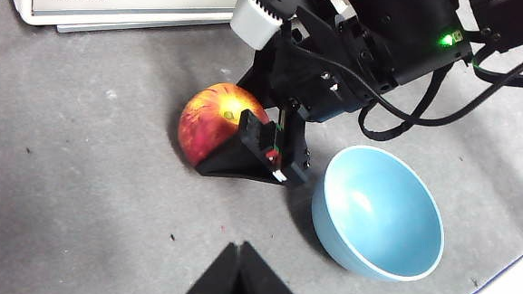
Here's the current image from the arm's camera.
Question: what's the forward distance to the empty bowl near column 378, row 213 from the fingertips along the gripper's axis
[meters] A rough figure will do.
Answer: 0.25 meters

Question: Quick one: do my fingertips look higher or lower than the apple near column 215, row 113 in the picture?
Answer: lower

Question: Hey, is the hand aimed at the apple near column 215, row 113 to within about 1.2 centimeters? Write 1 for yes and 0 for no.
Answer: 0

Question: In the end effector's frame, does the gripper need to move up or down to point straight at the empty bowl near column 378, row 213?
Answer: down

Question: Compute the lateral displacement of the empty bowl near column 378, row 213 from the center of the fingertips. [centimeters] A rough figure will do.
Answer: 13 centimeters right

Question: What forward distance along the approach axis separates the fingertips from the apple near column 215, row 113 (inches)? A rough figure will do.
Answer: 8 inches

